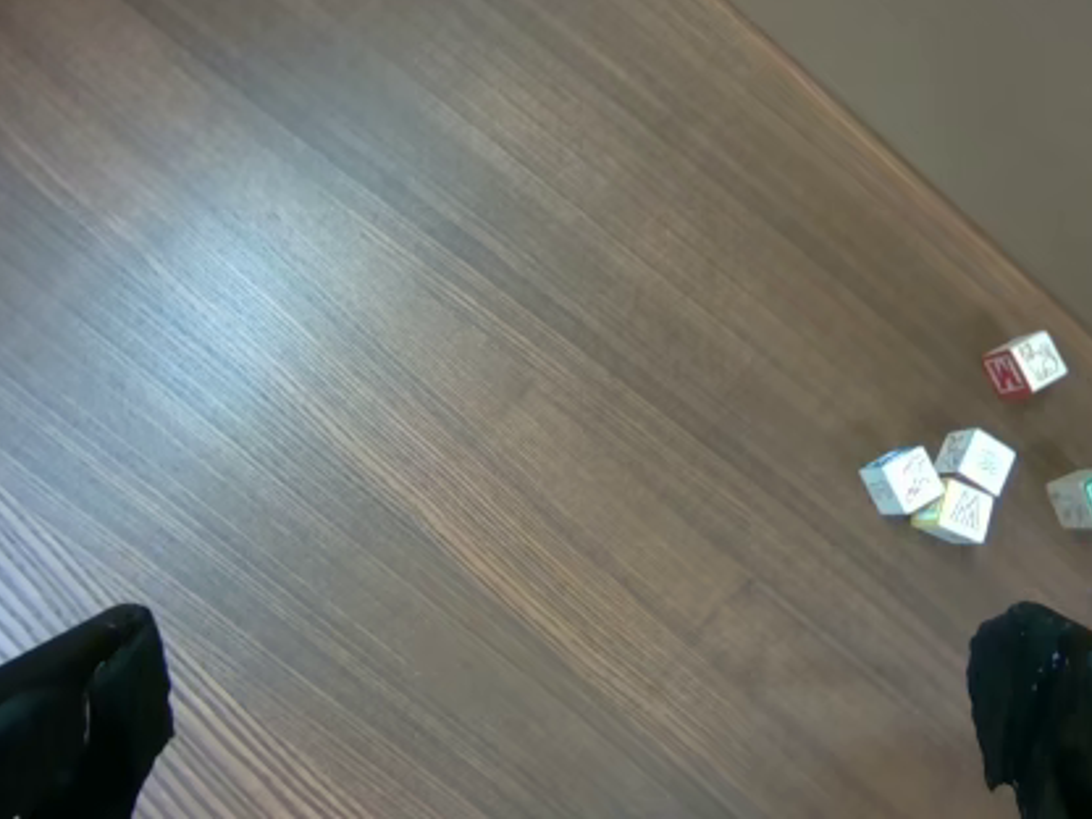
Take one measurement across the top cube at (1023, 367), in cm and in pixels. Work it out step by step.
Actual span ≈ 4.2 cm
Endpoints: (994, 382), (1057, 350)
Apparent span = √((1057 - 994)² + (382 - 350)²) = 71 px
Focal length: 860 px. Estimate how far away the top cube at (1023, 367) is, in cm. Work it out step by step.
Depth = focal length × actual span / apparent span = 860 × 4.2 / 71 = 50.9 cm
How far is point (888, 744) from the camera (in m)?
0.484
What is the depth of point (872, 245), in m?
0.557
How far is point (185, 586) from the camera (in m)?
0.428
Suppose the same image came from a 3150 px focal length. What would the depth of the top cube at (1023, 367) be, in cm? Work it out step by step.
Depth = focal length × actual span / apparent span = 3150 × 4.2 / 71 = 186.3 cm
